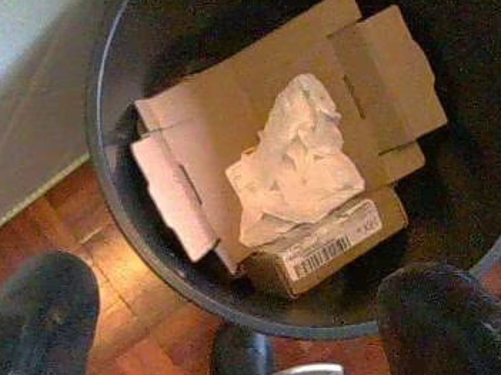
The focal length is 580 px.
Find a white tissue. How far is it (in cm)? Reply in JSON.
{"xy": [289, 181], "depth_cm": 47.2}
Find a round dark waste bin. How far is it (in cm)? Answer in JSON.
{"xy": [463, 193], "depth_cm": 40.7}
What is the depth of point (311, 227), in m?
0.472
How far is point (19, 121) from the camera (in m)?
0.464
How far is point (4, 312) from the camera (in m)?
0.075
